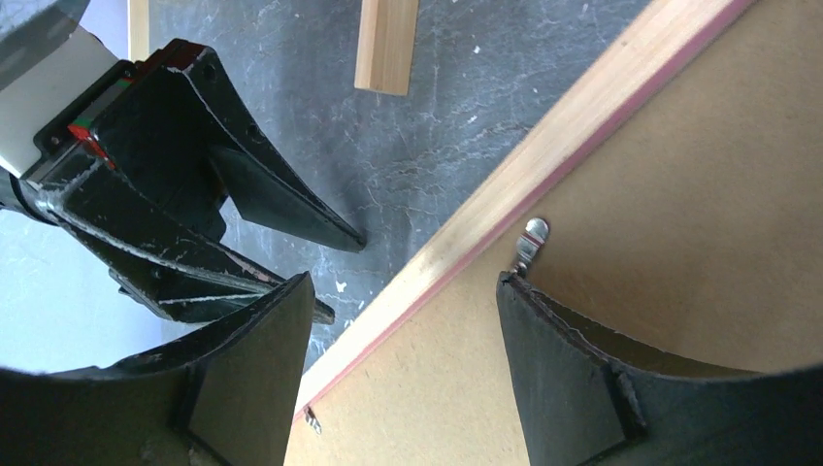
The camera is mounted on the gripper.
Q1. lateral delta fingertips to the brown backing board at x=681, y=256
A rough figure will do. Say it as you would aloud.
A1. right: seventy-eight millimetres

